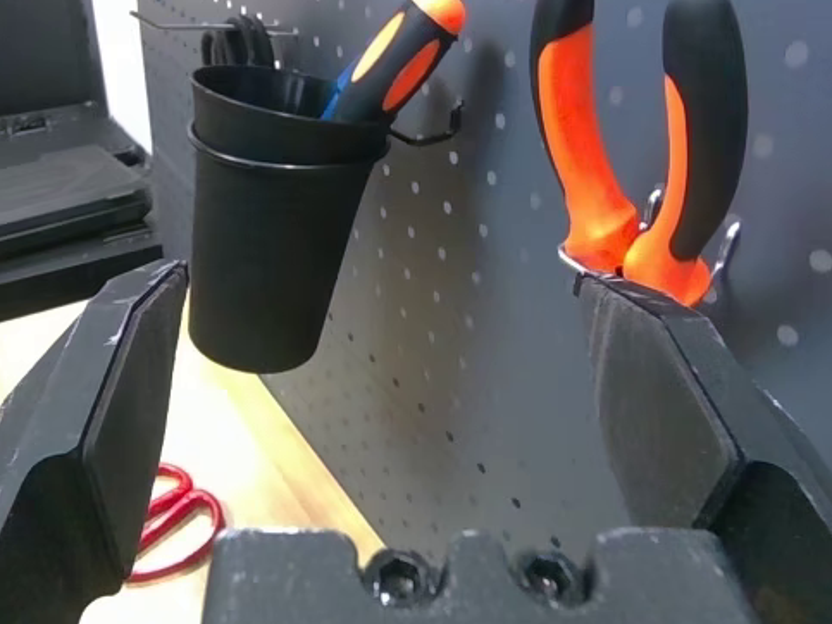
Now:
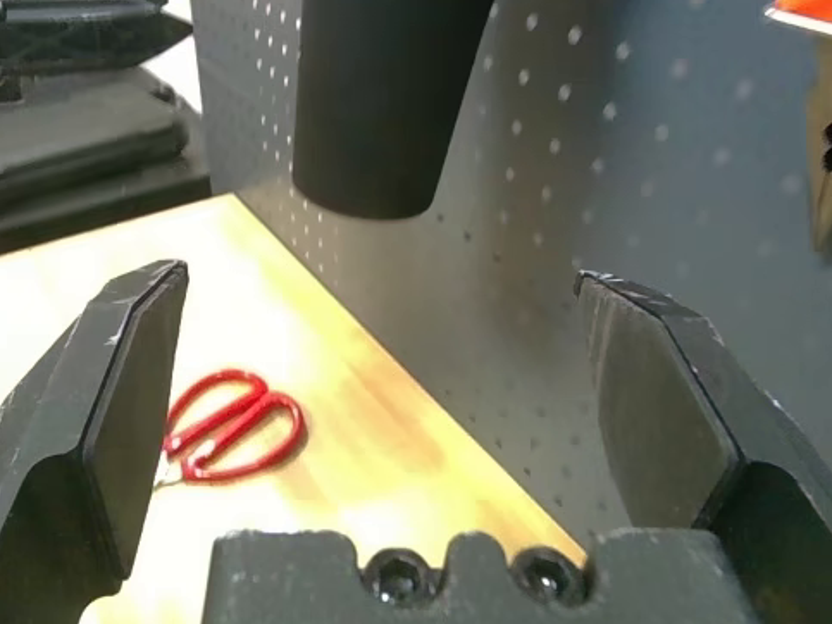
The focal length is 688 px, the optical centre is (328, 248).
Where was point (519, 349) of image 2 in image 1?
[415, 467]
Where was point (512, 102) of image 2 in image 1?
[402, 252]
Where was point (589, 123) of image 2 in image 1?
[463, 281]
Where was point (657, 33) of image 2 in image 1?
[507, 222]
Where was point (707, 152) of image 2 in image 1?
[547, 330]
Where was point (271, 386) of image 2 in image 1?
[195, 483]
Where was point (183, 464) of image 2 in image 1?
hidden
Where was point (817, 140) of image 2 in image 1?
hidden
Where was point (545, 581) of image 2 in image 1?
on the gripper
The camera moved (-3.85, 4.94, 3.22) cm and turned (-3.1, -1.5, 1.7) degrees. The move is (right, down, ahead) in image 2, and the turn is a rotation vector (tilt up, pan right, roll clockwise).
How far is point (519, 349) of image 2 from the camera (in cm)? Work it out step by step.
Same point in image 1: (415, 467)
Lens distortion: small
Without the rotation = (415, 467) rotated by (3.1, 1.5, -1.7) degrees = (438, 425)
Shift in x = 438 - 519 = -81 px
Pixels from centre = 438 - 328 = 110 px
Depth = (focal length * move right - pixels from centre * move ahead) / shift = (688 * (-3.85) - 110 * 3.22) / (-81) = (-2648.8 - 354.2) / (-81) = -3003 / (-81) = 37.1 cm
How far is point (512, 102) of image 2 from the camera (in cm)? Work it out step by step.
Same point in image 1: (402, 252)
Lens distortion: small
Without the rotation = (402, 252) rotated by (3.1, 1.5, -1.7) degrees = (420, 212)
Shift in y = 212 - 102 = 110 px
Pixels from centre = 212 - 248 = -36 px
Depth = (focal length * move down - pixels from centre * move ahead) / shift = (688 * 4.94 - (-36) * 3.22) / 110 = (3398.72 - (-115.92)) / 110 = 3514.64 / 110 = 32.0 cm
